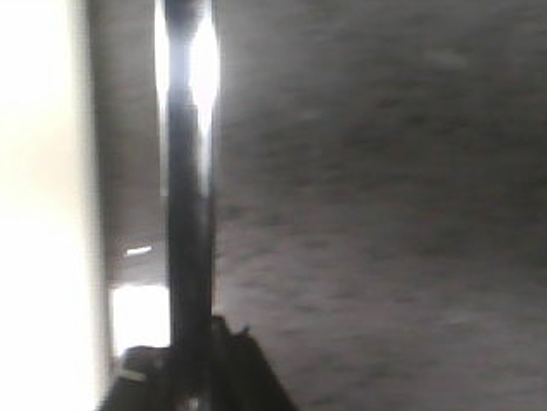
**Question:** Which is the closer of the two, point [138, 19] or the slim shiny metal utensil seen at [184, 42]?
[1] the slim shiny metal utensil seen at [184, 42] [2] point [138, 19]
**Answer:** 1

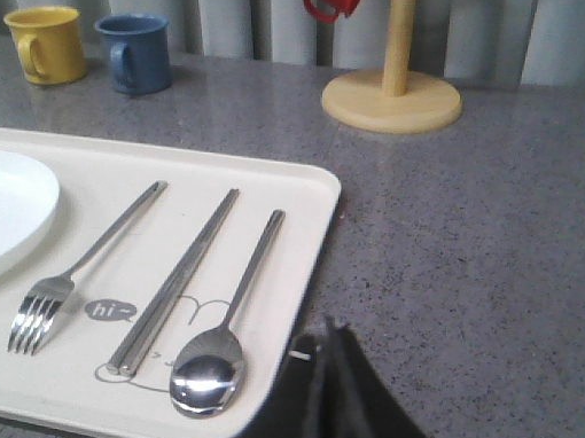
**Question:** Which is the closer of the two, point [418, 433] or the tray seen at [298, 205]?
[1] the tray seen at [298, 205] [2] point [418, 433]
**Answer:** 2

